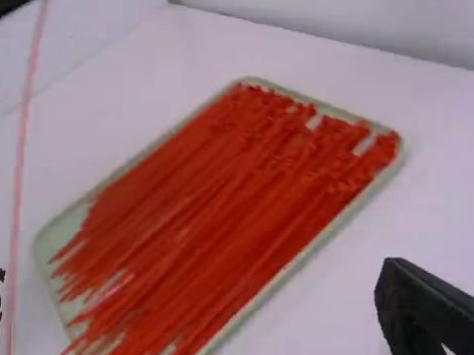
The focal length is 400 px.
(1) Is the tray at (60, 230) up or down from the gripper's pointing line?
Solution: Shift down.
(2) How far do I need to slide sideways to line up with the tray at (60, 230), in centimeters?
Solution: Roughly 16.0 cm to the left.
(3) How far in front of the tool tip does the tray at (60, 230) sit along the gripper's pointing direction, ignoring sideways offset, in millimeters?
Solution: Around 318 mm forward.
